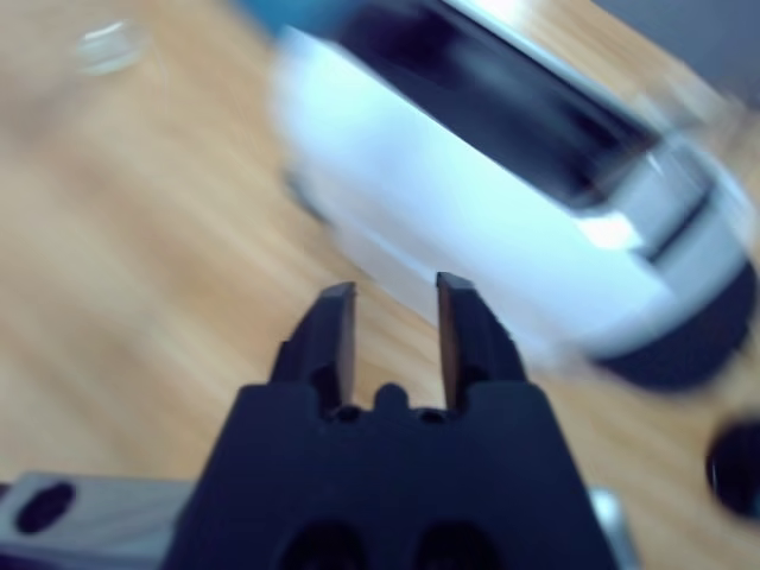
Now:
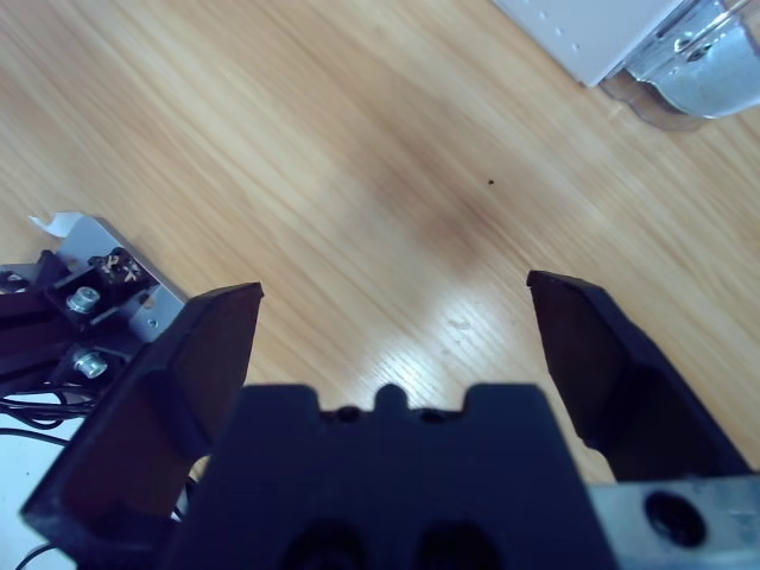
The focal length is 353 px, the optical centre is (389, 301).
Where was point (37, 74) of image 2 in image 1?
[93, 369]
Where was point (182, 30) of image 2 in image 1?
[214, 340]
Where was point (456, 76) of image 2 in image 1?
[400, 359]
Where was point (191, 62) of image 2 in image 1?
[221, 361]
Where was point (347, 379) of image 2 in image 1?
out of view
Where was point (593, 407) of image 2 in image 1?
on the gripper
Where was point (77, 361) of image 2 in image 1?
out of view
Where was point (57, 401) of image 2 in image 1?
out of view
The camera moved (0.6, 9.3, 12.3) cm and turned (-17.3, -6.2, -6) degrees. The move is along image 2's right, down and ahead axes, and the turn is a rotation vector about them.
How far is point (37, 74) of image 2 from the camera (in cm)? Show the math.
Match in image 1: (93, 369)
Lens distortion: too large to triangulate
Depth by eye ≈ 23.5 cm
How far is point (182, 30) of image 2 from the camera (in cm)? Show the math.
Match in image 1: (214, 340)
Lens distortion: small
With the camera's turn undone = (214, 340) rotated by (17.3, 6.2, 6) degrees = (259, 217)
Disparity in y = 217 - 30 = 187 px
Pixels from centre = 217 - 301 = -84 px
Depth = (focal length · move down - pixels from centre · move ahead) / disparity = (353 · 9.3 - (-84) · 12.3) / 187 = (3282.9 - (-1033.2)) / 187 = 4316.1 / 187 = 23.1 cm
